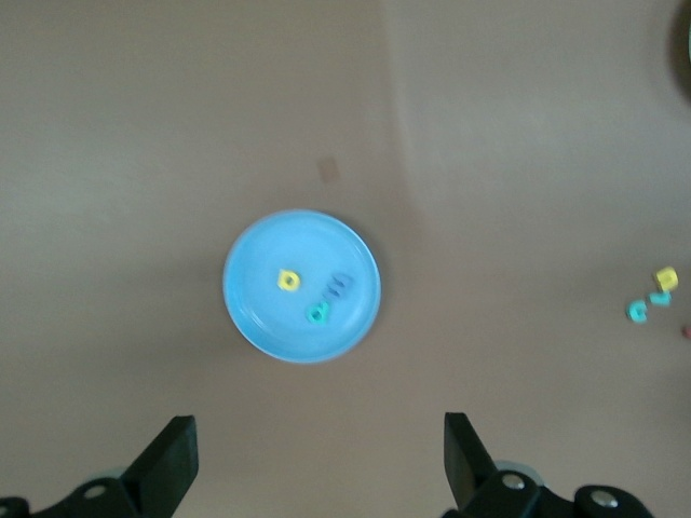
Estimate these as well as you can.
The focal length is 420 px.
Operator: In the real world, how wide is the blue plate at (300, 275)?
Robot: about 0.199 m
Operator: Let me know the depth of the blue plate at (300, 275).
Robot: about 0.550 m
